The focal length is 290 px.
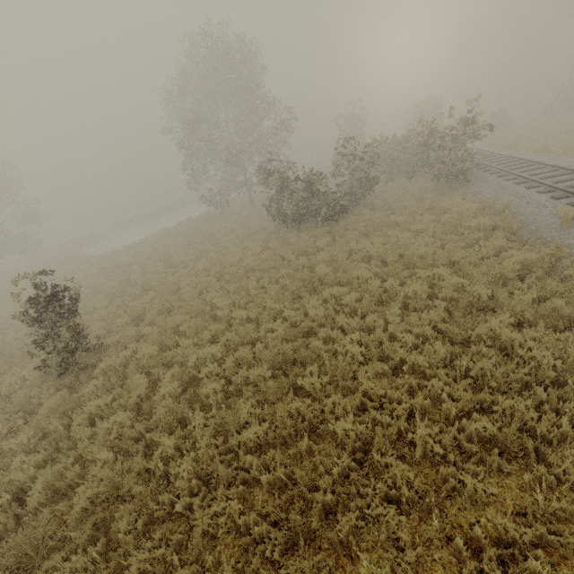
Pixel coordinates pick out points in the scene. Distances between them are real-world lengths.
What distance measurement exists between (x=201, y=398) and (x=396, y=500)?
14.4 feet

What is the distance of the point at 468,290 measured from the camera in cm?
741

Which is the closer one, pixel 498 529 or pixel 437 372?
pixel 498 529

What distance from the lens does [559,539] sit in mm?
3203

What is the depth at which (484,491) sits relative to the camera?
3.99 meters

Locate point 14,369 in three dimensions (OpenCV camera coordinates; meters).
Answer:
(-10.05, 3.03, 10.59)

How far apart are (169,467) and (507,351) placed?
268 inches

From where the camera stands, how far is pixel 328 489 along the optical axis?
4.31m

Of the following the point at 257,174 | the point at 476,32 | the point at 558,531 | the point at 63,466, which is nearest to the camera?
the point at 558,531

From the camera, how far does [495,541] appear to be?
3.53 meters

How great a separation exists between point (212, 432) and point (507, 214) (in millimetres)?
12155

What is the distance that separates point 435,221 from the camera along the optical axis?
13172 millimetres

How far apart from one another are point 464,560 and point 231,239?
18814 millimetres

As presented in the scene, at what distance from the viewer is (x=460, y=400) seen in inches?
201

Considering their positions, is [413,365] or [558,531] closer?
[558,531]

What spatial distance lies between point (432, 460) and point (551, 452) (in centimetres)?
153

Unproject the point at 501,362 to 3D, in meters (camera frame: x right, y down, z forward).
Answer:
(4.20, 1.48, 5.61)

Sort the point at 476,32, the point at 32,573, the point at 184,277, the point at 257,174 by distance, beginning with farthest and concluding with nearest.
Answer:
the point at 476,32
the point at 257,174
the point at 184,277
the point at 32,573

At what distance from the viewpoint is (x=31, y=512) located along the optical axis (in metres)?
5.45

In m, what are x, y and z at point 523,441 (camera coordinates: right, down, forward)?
(3.44, 2.26, 4.18)

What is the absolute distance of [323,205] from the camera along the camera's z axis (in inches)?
611

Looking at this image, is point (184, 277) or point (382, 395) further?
point (184, 277)
